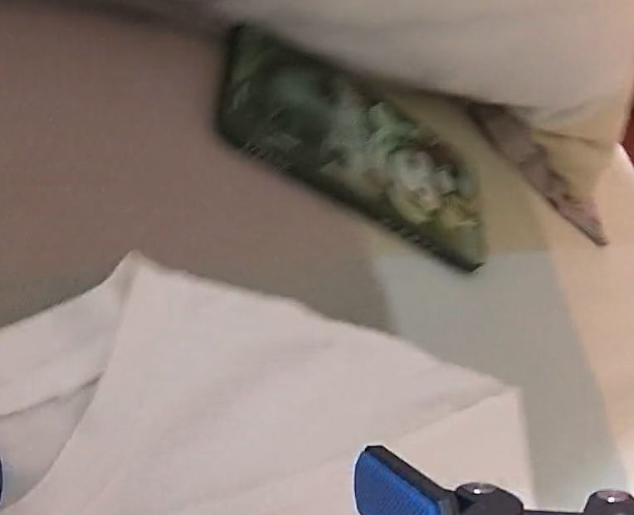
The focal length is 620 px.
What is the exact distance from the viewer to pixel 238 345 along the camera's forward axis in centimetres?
19.8

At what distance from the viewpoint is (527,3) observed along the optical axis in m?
0.30

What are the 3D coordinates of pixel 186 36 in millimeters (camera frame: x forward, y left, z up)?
(269, 56, 103)

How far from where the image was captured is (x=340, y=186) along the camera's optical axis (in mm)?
272

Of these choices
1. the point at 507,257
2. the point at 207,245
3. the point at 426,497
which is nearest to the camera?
the point at 426,497

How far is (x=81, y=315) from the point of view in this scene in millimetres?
169

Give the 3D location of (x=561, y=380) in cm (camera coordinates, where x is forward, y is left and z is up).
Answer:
(32.8, -14.1, -6.5)

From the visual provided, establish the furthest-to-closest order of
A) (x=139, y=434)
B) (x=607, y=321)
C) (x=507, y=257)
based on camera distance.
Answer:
1. (x=607, y=321)
2. (x=507, y=257)
3. (x=139, y=434)

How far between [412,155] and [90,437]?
8.72 inches

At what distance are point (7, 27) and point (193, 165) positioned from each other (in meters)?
0.10

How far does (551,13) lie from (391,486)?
0.28m

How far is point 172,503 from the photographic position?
0.529 ft

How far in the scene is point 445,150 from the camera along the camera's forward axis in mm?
343

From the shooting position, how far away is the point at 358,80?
318 mm

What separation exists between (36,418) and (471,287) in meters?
0.23

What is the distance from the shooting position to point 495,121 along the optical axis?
1.278 feet

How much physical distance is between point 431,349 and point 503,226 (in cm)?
12.7

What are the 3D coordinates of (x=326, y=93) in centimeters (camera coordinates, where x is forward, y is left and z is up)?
(29.3, -0.7, 7.9)

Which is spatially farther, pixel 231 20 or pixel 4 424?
pixel 231 20

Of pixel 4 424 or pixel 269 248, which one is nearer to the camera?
pixel 4 424

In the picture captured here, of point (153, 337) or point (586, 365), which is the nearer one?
point (153, 337)

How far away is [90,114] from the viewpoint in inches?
8.49

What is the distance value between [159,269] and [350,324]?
0.268 ft
